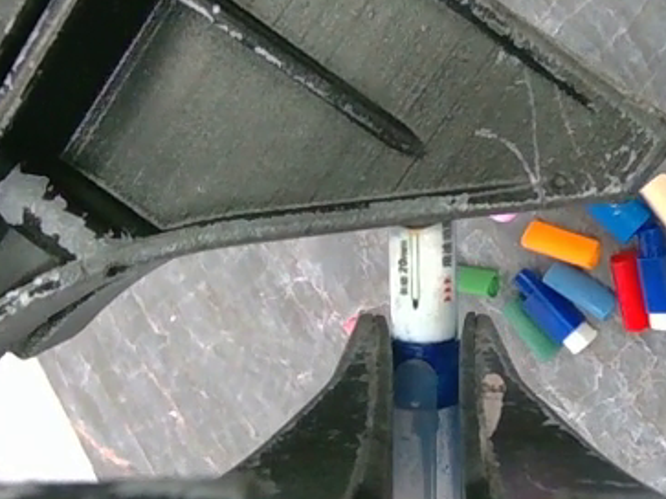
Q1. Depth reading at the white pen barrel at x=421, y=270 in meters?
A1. 0.125

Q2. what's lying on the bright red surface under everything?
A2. the surface is grey, not red

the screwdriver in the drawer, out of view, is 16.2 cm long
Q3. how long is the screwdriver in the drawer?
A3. the screwdriver is 16.2 cm long.

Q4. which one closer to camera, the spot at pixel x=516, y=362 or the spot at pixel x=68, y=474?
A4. spot at pixel x=516, y=362

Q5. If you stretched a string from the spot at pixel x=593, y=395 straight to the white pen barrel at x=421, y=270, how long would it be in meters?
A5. 0.240

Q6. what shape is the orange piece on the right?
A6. a cylinder

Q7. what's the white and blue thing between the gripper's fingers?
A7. a marker pen

